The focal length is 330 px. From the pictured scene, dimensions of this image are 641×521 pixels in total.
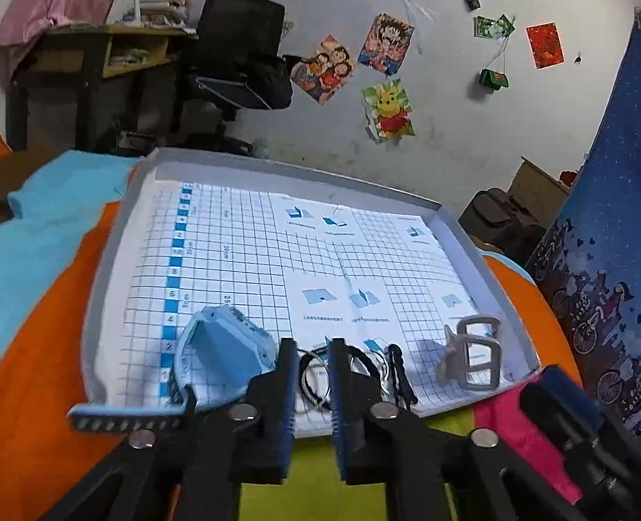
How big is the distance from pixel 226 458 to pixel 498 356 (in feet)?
0.695

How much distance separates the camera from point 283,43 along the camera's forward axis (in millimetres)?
1564

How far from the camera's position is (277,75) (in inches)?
50.52

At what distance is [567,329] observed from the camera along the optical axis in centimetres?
83.9

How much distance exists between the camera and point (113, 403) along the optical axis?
0.138 metres

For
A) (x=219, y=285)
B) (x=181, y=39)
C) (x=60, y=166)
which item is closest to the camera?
(x=219, y=285)

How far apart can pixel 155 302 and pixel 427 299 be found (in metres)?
0.232

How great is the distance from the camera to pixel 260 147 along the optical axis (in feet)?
6.363

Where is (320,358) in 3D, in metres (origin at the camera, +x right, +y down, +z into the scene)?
(0.000, 0.065, 0.212)

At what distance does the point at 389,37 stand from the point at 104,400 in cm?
207.5

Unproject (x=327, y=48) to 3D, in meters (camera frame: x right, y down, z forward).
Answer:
(0.049, -1.223, 1.605)

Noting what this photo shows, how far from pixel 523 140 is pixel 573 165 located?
2.192ft

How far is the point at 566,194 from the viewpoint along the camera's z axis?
3.583 feet

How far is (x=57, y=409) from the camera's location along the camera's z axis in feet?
0.437

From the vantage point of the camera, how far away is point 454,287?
32.5 cm

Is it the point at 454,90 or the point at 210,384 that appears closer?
the point at 210,384

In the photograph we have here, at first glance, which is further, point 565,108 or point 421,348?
point 565,108
